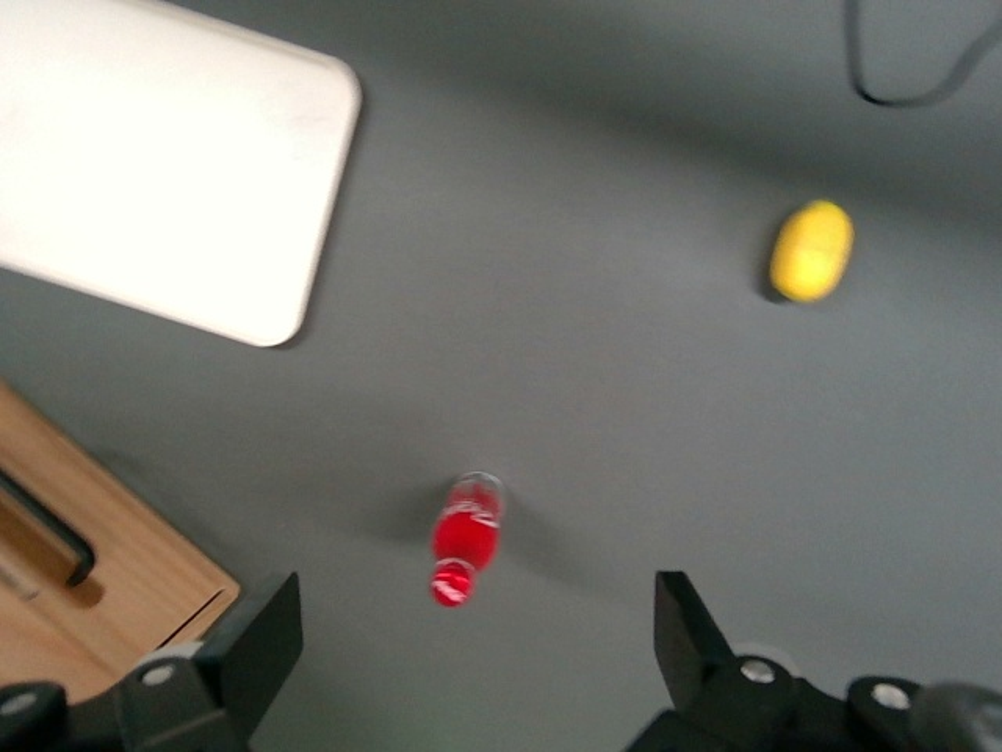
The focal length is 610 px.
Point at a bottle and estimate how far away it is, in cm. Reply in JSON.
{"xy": [464, 539], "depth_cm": 46.5}
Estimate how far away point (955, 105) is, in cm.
53.1
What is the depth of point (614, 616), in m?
0.615
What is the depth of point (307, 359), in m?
0.581
